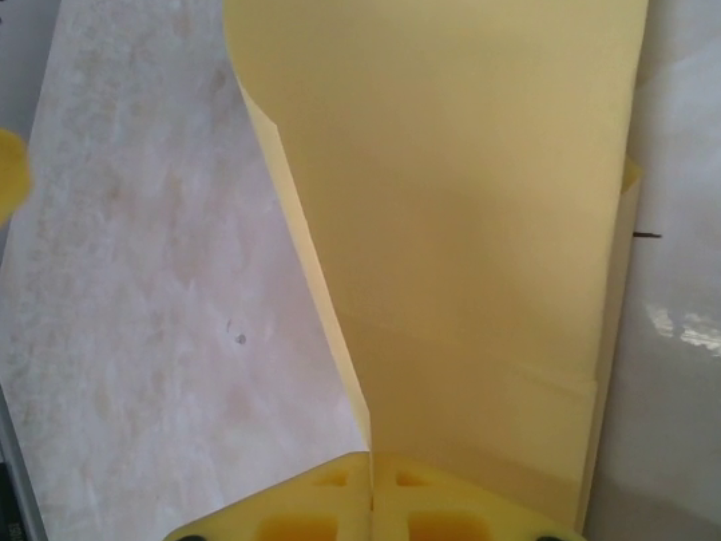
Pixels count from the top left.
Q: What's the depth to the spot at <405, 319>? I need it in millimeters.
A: ~96 mm
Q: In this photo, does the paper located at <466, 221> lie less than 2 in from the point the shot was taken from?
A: no
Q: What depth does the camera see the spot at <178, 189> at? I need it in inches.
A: ~8.9 in
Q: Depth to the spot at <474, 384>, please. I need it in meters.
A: ~0.091 m
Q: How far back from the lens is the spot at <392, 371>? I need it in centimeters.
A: ~9.5 cm
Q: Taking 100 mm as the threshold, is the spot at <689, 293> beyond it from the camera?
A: no
